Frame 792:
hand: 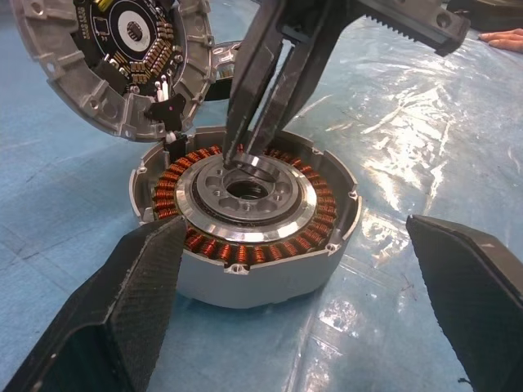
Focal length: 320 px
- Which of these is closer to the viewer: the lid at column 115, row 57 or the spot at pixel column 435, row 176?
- The lid at column 115, row 57
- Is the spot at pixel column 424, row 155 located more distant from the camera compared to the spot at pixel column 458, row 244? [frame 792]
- Yep
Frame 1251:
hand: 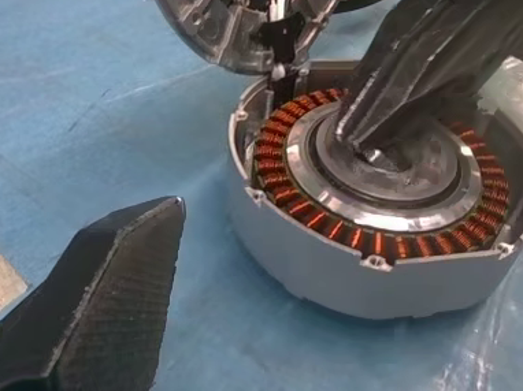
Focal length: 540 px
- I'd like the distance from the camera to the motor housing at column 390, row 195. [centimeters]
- 14.0 cm
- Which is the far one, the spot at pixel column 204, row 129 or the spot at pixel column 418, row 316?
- The spot at pixel column 204, row 129
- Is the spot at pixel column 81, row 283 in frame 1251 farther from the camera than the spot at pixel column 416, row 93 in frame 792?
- Nope
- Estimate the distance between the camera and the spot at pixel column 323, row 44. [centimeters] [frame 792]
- 12.3 cm
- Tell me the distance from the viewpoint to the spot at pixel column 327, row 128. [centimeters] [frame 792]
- 24.7 cm
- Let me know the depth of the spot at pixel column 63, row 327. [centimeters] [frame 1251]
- 6.4 cm
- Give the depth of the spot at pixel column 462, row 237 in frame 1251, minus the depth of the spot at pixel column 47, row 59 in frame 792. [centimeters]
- 3.3 cm
